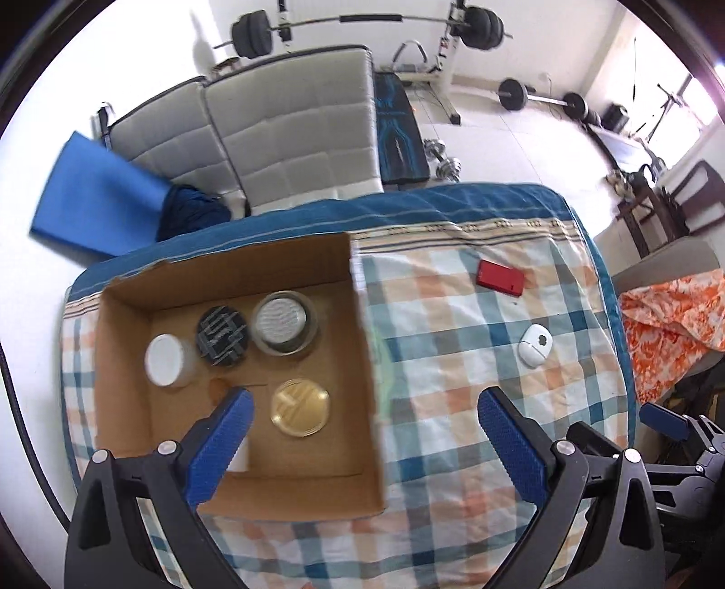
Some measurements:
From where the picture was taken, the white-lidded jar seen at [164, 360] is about 27.5 cm away.
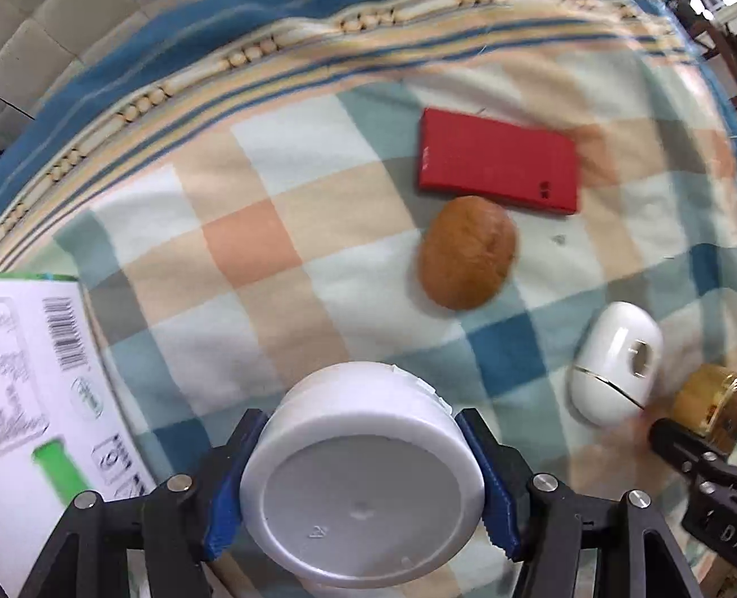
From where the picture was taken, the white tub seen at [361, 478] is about 7.4 cm away.
